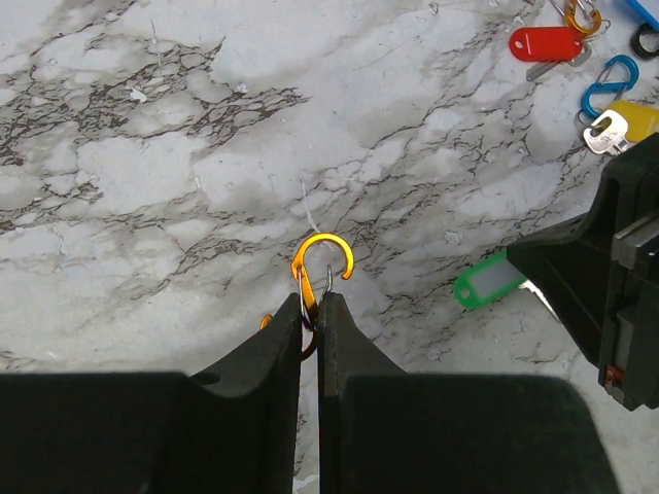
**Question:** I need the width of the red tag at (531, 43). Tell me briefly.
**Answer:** Approximately 2.2 centimetres.

